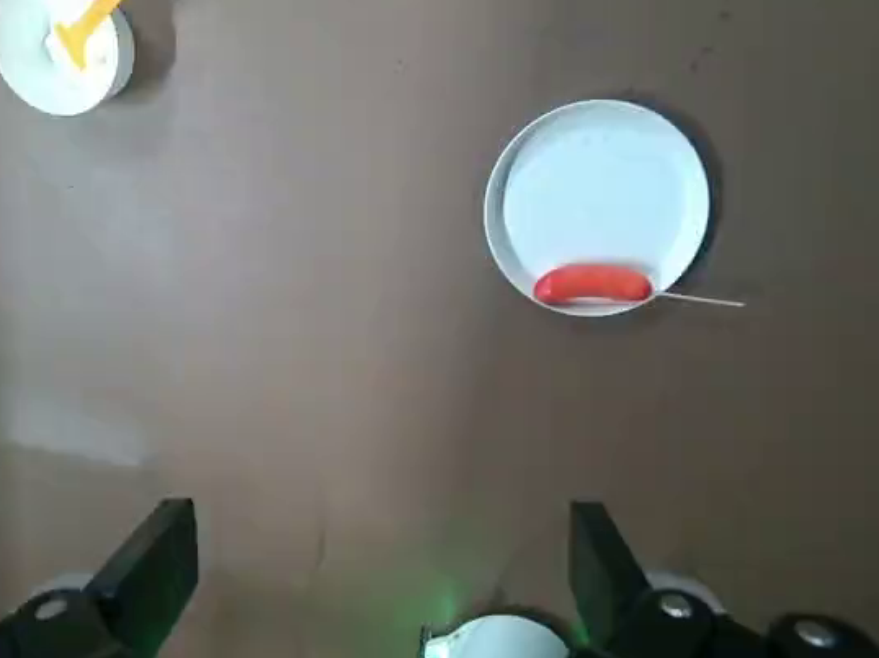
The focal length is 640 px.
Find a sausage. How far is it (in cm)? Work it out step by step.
Pixel: (577, 281)
Edges: (536, 285), (648, 280)
Span in pixels = √((648 - 536)² + (285 - 280)²) = 112 px
True span ≈ 9.5 cm
Distance = focal length · true span / span in pixels = 640 · 9.5 / 112 = 54.3 cm
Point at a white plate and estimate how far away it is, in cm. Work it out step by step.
Pixel: (600, 183)
Edges: (485, 205), (708, 189)
Span in pixels = √((708 - 485)² + (205 - 189)²) = 224 px
True span ≈ 18.3 cm
Distance = focal length · true span / span in pixels = 640 · 18.3 / 224 = 52.3 cm
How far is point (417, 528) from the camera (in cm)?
66.8
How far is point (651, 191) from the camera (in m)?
0.53
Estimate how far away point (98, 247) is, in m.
0.62
